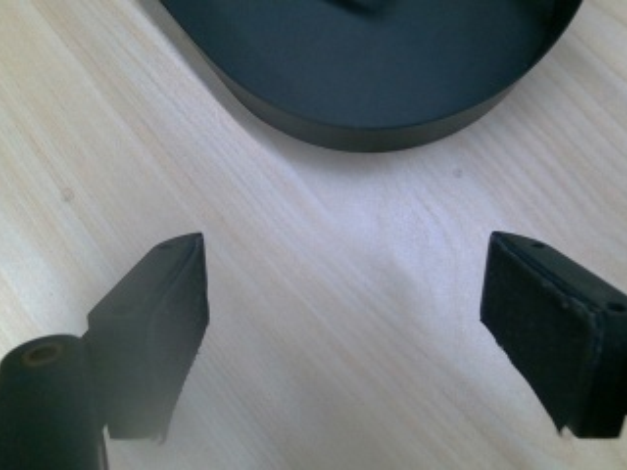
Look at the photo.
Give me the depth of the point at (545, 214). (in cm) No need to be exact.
about 17 cm
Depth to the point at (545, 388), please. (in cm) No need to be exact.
about 8 cm
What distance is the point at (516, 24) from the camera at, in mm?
about 171 mm
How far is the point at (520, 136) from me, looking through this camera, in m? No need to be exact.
about 0.17 m
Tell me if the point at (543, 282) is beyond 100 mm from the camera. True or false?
false
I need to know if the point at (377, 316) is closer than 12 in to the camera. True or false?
true
